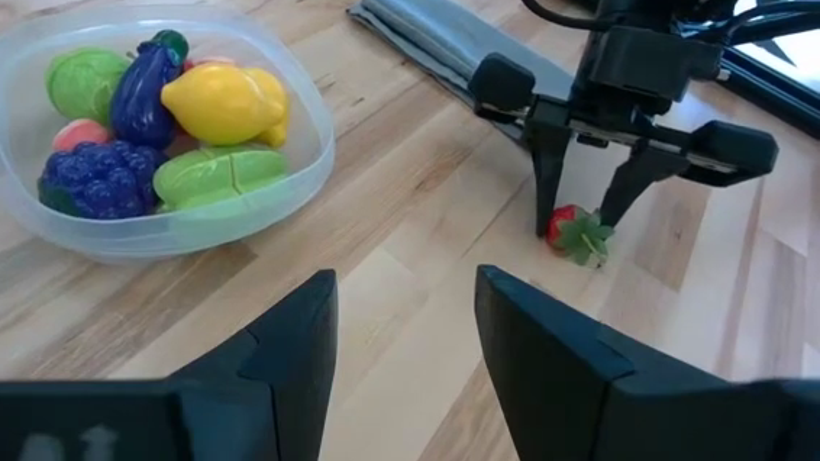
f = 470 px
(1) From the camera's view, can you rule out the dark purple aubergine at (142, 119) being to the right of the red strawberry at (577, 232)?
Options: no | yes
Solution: yes
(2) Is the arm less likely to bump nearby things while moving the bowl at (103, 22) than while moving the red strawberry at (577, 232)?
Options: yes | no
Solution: no
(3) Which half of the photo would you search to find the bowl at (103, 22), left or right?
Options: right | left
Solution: left
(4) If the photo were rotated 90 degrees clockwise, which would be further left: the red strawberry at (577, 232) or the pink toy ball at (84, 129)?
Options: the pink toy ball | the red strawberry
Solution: the red strawberry
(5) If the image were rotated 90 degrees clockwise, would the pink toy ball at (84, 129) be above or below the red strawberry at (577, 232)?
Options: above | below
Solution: above
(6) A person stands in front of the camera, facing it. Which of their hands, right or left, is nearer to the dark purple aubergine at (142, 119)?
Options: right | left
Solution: right
